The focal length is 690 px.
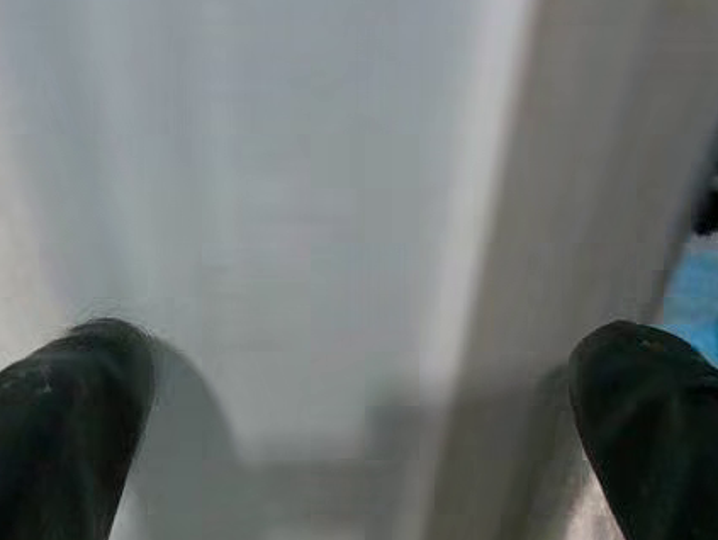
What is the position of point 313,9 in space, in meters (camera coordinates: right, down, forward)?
(-0.006, -0.031, 0.085)

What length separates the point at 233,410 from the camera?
0.366ft

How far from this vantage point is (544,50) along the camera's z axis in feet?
0.293

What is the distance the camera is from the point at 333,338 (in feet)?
0.359

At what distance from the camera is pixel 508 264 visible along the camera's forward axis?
0.110 m

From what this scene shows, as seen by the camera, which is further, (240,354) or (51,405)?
(240,354)

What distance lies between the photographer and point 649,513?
3.21 inches

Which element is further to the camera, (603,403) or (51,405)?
(603,403)

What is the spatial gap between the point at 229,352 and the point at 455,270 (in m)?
0.037

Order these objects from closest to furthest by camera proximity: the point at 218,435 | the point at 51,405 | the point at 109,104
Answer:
the point at 51,405 → the point at 109,104 → the point at 218,435

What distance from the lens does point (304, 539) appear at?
13.3 centimetres

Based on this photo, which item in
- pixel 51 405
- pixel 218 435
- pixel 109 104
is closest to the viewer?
pixel 51 405

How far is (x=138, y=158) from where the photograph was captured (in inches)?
3.80

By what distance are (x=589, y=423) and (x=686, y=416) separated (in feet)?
0.069

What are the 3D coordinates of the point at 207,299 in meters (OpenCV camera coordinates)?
(-0.024, 0.005, 0.108)

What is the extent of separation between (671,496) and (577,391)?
24 millimetres

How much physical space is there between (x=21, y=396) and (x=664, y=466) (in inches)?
2.81

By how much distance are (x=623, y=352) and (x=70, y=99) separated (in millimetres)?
82

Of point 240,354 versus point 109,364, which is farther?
point 240,354

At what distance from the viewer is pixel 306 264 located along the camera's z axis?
10.4 cm

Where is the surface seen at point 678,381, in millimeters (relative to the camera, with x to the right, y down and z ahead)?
(37, 13, 83)

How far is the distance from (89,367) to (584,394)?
66 mm

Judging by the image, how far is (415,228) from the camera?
0.101 m
